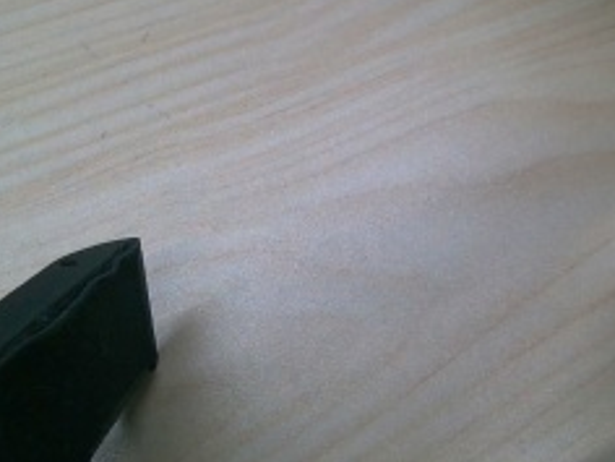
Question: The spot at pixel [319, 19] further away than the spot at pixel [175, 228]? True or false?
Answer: true

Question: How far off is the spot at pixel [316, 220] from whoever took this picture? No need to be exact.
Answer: roughly 109 millimetres

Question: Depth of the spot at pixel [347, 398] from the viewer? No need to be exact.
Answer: roughly 94 millimetres

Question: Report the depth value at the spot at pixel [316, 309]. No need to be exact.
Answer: roughly 102 millimetres

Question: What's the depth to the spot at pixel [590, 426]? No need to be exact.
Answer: roughly 87 millimetres

